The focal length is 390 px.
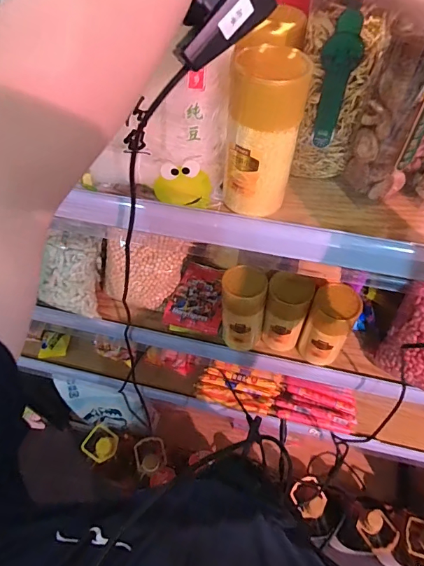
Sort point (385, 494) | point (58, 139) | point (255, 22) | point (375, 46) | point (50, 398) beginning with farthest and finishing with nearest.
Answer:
point (50, 398)
point (385, 494)
point (375, 46)
point (255, 22)
point (58, 139)

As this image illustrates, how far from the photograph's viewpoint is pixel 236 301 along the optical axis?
54.2 cm

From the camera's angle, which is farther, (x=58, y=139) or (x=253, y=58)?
(x=253, y=58)

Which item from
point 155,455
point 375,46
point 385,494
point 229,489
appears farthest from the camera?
point 385,494

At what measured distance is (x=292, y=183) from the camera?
0.427m

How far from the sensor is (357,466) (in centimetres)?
137.3

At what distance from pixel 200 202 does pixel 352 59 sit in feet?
0.599

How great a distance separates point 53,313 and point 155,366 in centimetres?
26.0

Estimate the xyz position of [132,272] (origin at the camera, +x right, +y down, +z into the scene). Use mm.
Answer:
(-129, -17, 639)

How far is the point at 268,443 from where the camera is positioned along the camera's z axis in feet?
4.607

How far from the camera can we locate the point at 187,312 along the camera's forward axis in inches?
25.13

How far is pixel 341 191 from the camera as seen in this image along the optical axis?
42.5cm

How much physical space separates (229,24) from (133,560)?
0.351 meters

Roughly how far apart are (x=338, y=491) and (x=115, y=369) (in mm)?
819

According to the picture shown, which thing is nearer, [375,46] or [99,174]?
[375,46]

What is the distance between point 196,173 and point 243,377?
2.081 ft

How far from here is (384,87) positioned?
0.323 meters

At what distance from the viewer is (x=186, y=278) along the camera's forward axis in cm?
68.6

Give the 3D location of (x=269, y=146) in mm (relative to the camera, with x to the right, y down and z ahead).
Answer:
(48, -115, 333)

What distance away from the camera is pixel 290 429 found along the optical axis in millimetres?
1438

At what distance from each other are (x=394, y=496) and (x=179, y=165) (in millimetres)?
1507

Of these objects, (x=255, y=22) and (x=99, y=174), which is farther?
(x=99, y=174)

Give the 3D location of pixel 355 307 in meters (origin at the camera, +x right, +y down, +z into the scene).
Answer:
(0.192, 0.033, 0.524)
